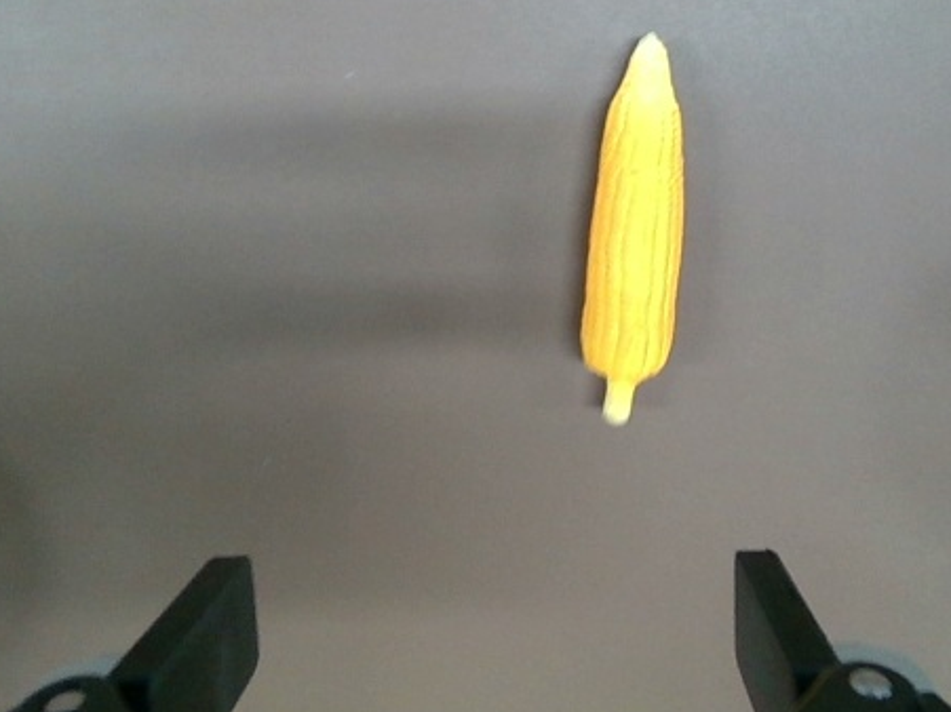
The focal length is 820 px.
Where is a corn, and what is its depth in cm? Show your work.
Pixel: (637, 201)
Edges: (618, 425), (654, 37)
Span in the image = √((654 − 618)² + (425 − 37)²) = 390 px
True span ≈ 21.0 cm
Depth = focal length × true span ÷ span in the image = 820 × 21.0 ÷ 390 = 44.2 cm
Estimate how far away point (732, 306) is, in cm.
46.4
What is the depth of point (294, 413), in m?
0.49
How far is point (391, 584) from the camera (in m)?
0.52
